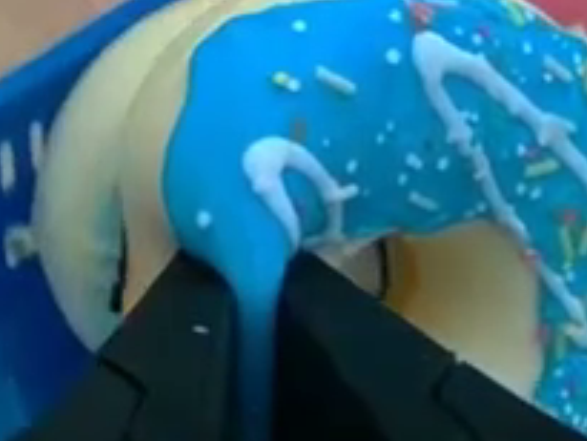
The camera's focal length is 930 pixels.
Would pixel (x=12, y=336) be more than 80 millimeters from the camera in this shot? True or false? True.
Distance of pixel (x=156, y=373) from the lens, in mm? 72
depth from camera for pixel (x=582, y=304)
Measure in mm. 119
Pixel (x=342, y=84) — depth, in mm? 104
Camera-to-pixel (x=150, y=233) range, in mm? 104
